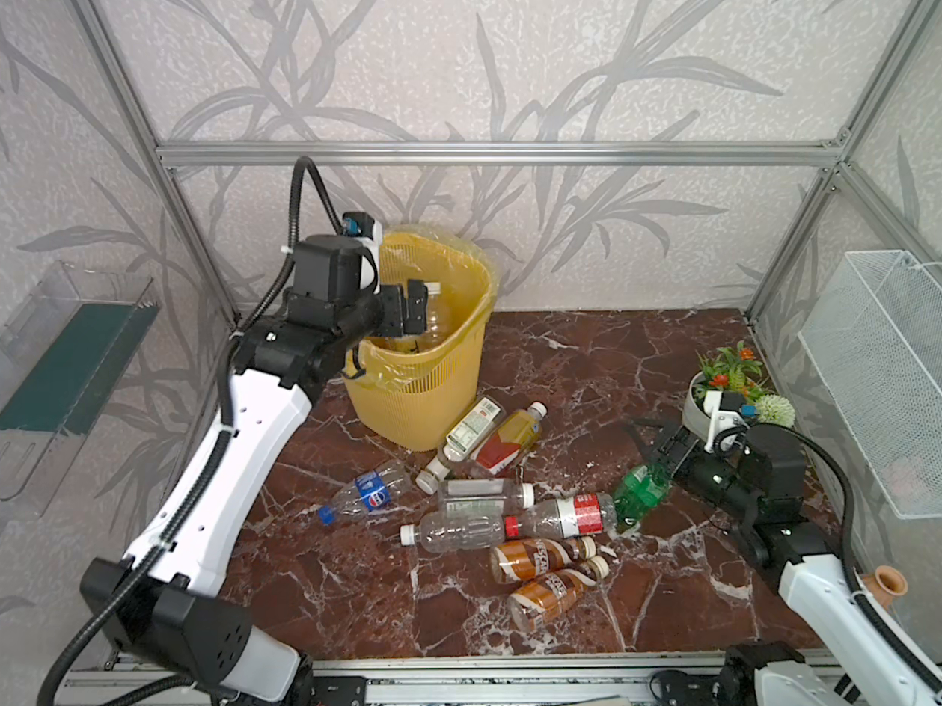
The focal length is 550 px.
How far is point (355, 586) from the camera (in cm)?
85.9
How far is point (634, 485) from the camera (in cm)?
93.3
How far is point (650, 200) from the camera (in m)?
1.06
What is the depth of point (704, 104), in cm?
92.0
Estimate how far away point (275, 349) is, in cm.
50.1
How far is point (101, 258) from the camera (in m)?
0.86
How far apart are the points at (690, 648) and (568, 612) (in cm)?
18.3
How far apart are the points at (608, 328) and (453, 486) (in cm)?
51.5
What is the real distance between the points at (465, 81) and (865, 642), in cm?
88.0
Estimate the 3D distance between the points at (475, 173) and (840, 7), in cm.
59.8
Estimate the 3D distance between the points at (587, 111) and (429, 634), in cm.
87.4
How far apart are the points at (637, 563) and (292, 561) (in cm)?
55.3
